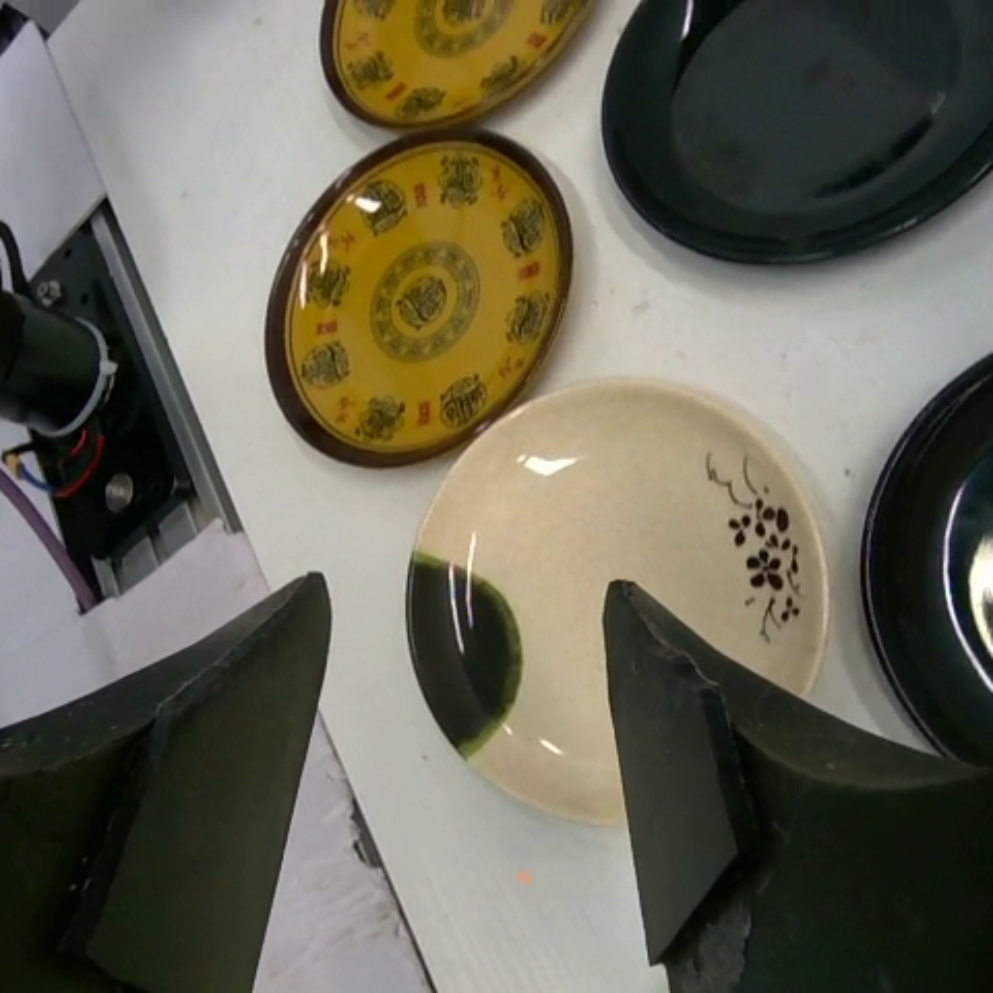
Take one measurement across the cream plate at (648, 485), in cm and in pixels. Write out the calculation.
Real span ≈ 15.2 cm
Edge pixels: (433, 709), (786, 463)
Apparent span = sqrt((786 - 433)^2 + (709 - 463)^2) = 430 px
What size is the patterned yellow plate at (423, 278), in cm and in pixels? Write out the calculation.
Real span ≈ 15.1 cm
Edge pixels: (311, 444), (525, 152)
Apparent span = sqrt((525 - 311)^2 + (444 - 152)^2) = 362 px
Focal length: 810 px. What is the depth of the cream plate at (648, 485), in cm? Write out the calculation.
Distance from the camera = focal length * real span / apparent span = 810 * 15.2 / 430 = 28.6 cm
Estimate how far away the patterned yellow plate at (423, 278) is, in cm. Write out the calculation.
Distance from the camera = focal length * real span / apparent span = 810 * 15.1 / 362 = 33.8 cm
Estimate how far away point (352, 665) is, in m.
0.338
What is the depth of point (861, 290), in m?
0.271
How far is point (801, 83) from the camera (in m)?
0.290
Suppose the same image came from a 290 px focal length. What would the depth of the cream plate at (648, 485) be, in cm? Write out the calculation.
Distance from the camera = focal length * real span / apparent span = 290 * 15.2 / 430 = 10.3 cm
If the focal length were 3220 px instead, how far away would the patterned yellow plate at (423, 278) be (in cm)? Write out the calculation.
Distance from the camera = focal length * real span / apparent span = 3220 * 15.1 / 362 = 134.3 cm
